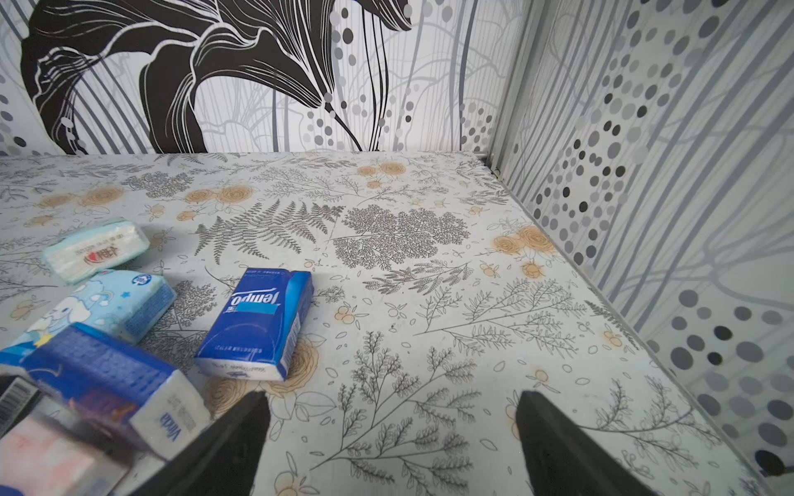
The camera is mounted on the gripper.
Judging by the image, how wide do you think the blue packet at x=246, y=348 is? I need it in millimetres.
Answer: It's about 54 millimetres across.
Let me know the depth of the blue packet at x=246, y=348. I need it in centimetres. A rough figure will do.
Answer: 17 centimetres, roughly.
